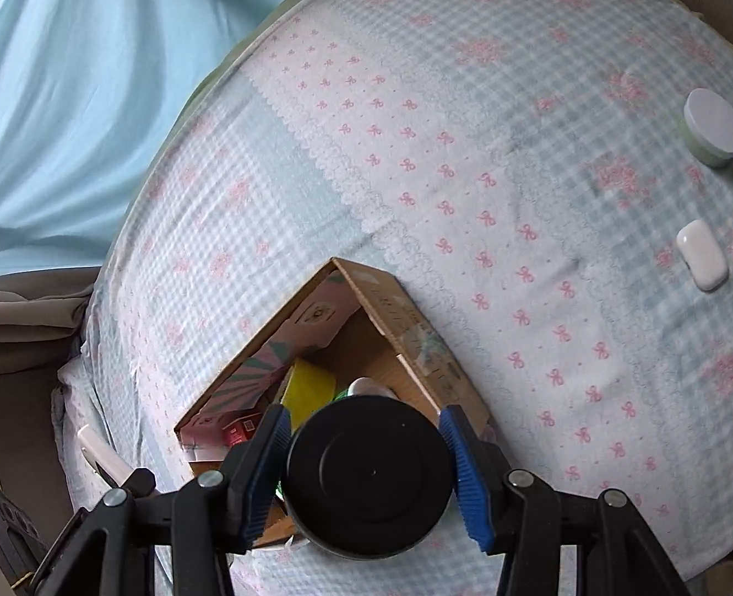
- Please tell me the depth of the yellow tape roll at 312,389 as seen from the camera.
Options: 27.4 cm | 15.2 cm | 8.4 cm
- 27.4 cm
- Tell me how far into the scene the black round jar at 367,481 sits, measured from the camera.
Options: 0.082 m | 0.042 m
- 0.082 m
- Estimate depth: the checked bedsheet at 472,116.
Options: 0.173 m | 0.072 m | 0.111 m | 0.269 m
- 0.269 m
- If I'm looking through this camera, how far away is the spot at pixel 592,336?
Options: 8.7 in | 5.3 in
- 8.7 in
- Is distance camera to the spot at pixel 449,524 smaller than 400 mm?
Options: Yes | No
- Yes
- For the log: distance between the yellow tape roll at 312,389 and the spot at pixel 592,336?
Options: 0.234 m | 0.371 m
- 0.234 m
